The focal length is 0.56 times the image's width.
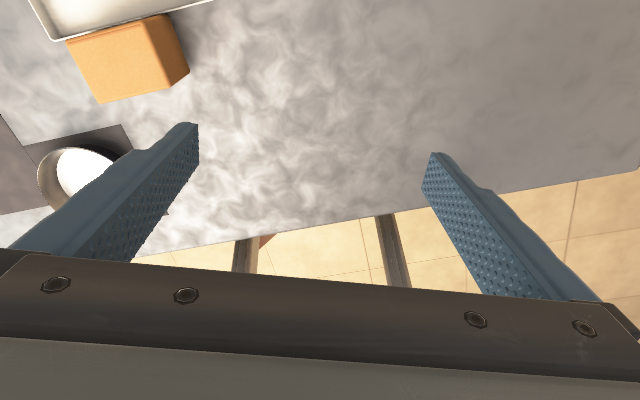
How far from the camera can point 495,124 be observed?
0.709 meters

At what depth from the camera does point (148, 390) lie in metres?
0.053

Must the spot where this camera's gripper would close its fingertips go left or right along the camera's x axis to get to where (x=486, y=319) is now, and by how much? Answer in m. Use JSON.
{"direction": "right", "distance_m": 0.037}

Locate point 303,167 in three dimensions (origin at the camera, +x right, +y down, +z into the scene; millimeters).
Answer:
(-34, -68, 764)

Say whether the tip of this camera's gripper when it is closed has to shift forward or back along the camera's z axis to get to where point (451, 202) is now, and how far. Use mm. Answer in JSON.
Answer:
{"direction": "back", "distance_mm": 34}

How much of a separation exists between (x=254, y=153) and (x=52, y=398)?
71.6cm

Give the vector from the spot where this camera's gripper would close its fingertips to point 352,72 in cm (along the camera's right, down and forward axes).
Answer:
(6.2, -20.7, 45.4)

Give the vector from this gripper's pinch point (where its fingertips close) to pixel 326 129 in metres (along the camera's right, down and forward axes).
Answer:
(0.016, -0.115, 0.512)

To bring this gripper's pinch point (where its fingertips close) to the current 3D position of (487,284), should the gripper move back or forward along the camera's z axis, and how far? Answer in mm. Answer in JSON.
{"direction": "back", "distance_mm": 72}

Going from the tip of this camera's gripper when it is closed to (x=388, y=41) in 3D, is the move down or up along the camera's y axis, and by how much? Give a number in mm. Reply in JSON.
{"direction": "up", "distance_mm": 251}

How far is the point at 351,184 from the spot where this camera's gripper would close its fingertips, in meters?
0.581

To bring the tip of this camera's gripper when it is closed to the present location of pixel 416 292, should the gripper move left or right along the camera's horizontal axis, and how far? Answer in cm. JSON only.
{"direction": "right", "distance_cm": 2.4}

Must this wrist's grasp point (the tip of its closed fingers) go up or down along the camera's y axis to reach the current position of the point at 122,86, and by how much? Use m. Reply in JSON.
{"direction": "up", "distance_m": 0.155}

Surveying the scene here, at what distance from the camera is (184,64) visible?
638 millimetres

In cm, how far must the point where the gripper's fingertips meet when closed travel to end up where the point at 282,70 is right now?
50.4

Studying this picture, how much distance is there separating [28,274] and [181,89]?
680mm

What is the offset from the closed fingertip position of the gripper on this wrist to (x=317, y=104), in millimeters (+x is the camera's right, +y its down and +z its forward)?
(-2, -157, 486)

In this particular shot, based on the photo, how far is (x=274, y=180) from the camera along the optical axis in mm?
781

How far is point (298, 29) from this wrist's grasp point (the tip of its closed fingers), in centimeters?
49.7

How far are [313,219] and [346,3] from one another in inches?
17.27
